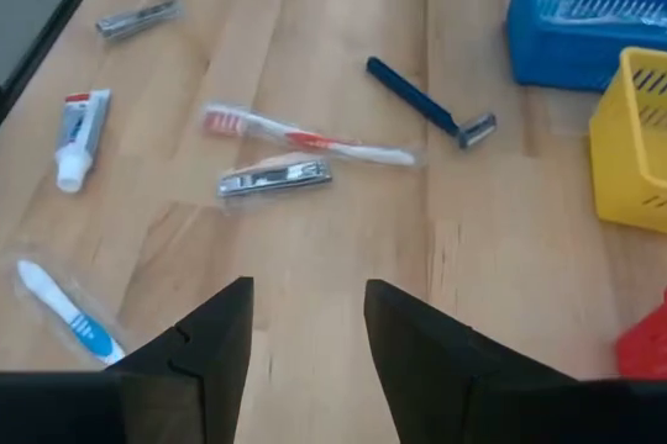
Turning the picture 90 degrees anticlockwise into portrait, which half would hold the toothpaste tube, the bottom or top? bottom
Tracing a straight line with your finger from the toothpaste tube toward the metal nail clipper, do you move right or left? right
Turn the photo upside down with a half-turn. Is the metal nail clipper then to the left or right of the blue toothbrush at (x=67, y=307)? left
